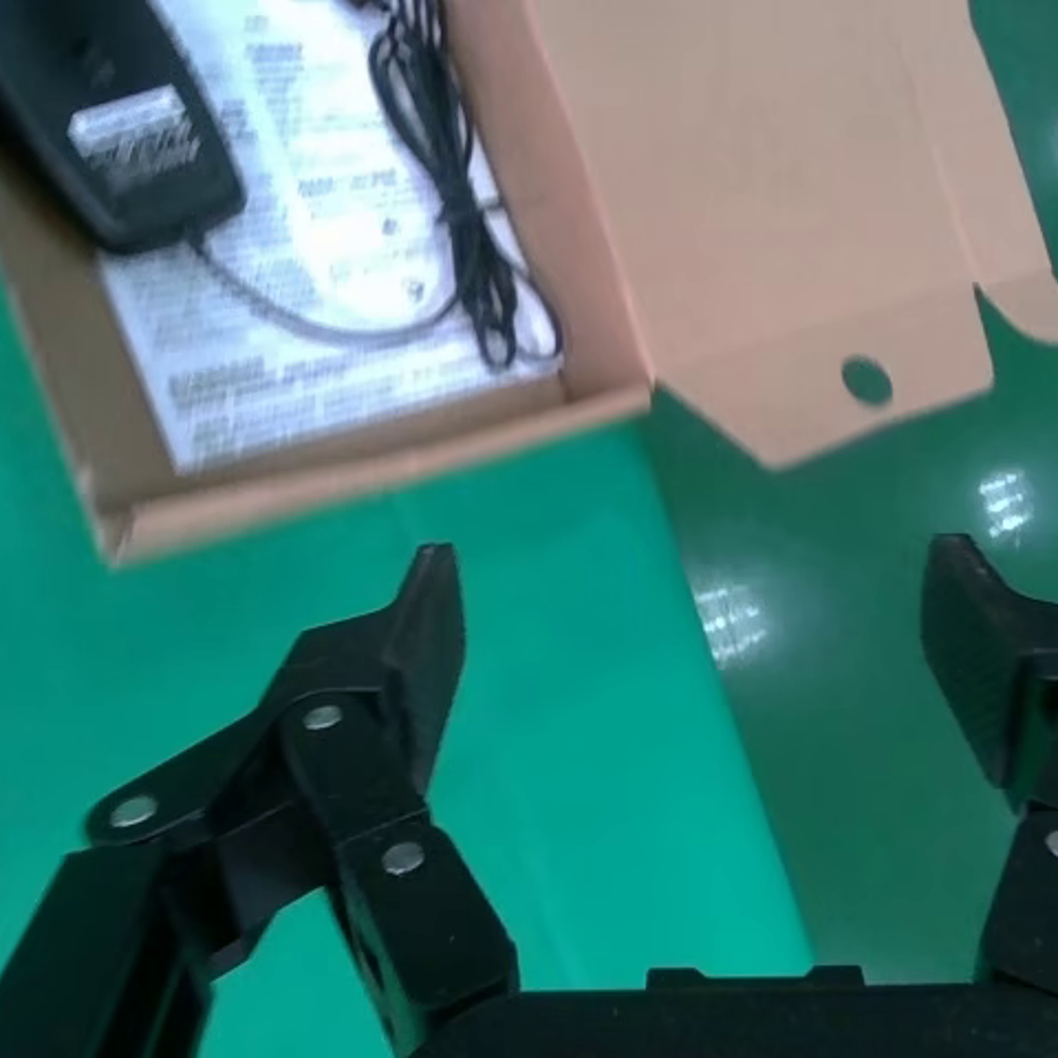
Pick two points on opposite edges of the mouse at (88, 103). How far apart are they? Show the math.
Actual size ≈ 5.8 cm
Endpoints: (2, 144), (186, 59)
Size in the image = √((186 − 2)² + (144 − 59)²) = 203 px
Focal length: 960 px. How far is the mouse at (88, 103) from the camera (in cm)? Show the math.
Distance = focal length × actual size ÷ size in the image = 960 × 5.8 ÷ 203 = 27.4 cm
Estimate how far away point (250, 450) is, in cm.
30.6
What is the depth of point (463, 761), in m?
0.330
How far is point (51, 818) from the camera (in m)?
0.263
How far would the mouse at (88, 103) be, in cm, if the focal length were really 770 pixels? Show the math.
Distance = focal length × actual size ÷ size in the image = 770 × 5.8 ÷ 203 = 22.0 cm
